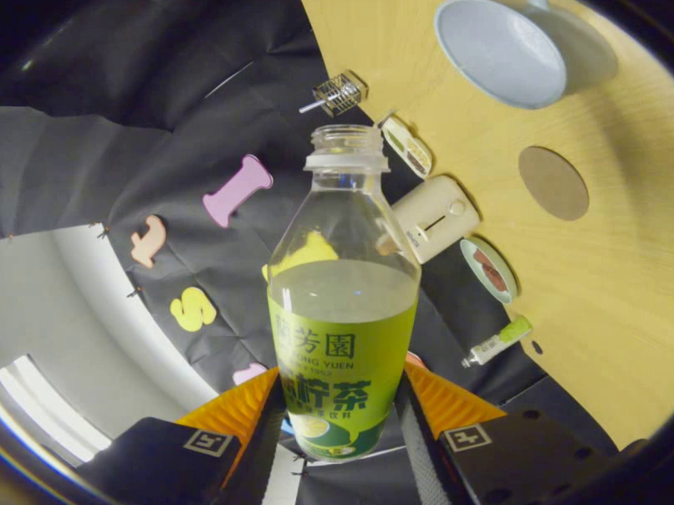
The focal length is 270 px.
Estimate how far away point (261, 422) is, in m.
0.081
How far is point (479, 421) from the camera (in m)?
0.069
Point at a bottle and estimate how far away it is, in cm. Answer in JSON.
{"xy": [343, 288], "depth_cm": 8.5}
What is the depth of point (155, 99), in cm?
68.5
